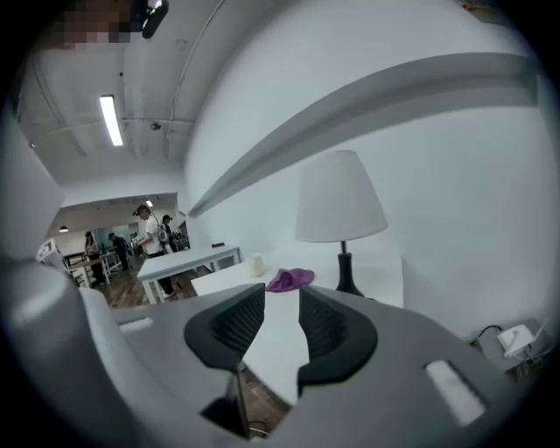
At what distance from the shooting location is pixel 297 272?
436mm

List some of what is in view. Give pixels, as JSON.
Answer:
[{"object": "lamp", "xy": [340, 197]}]

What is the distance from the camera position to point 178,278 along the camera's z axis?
2409mm

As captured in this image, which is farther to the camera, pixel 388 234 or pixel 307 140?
pixel 307 140

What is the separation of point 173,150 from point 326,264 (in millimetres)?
3830

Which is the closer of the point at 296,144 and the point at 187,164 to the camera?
the point at 296,144

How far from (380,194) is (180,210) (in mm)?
3810

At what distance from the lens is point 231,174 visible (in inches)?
44.30

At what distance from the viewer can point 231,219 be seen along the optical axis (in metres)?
1.410

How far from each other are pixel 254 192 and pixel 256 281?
0.743 metres

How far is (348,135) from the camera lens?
1.660 ft

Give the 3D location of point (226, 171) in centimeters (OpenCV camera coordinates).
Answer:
(-50.3, -44.1, 107.3)

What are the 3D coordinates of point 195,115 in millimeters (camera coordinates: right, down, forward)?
(-1543, -1870, 1693)

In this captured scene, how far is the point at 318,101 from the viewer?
43.5 cm

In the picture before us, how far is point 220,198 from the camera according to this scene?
1.555 metres

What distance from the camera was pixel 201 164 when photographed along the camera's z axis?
1.606 m

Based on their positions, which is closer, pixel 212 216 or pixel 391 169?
pixel 391 169

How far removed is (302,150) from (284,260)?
24.51 inches
